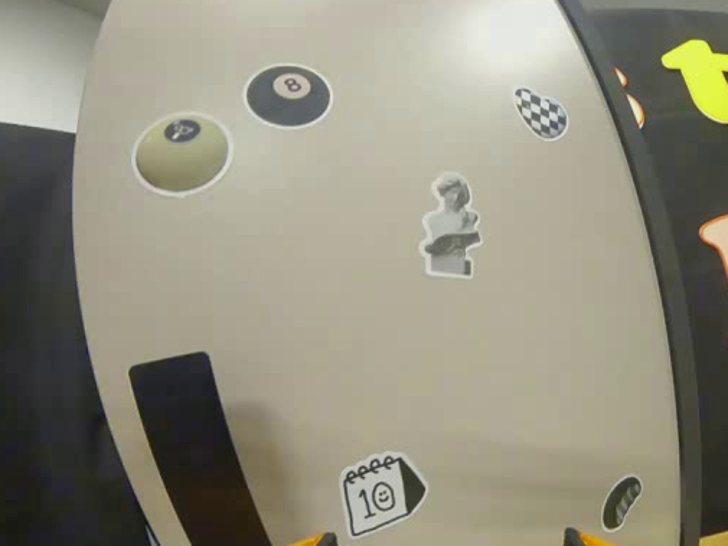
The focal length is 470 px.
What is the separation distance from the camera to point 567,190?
0.283 metres

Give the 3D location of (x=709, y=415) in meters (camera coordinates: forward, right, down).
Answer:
(0.661, 0.665, 0.292)

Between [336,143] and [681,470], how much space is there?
38.0 centimetres

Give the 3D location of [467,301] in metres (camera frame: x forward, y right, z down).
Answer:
(0.242, 0.056, 0.017)

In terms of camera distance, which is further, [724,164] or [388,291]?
[724,164]

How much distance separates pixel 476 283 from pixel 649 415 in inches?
7.42

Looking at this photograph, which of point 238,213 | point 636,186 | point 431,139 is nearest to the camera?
point 238,213

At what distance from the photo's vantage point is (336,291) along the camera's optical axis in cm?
21.7

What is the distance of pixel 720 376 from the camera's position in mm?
669

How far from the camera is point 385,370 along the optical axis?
219 millimetres

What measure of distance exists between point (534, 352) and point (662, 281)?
144 millimetres

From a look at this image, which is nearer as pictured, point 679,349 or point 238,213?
point 238,213

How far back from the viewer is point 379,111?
0.244m

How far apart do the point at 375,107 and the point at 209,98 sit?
0.296 feet

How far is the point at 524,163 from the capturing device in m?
0.275

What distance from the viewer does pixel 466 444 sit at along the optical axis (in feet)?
0.742

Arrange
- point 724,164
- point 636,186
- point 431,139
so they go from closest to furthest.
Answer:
point 431,139, point 636,186, point 724,164

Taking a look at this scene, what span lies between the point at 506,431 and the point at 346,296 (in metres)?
0.127

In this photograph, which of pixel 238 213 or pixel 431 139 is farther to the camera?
pixel 431 139

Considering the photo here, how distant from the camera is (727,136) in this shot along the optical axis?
73.9 cm

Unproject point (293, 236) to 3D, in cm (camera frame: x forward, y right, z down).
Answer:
(21.4, -3.3, -2.0)

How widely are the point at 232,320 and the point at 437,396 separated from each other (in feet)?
0.367

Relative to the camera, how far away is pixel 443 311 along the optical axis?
23.6 cm
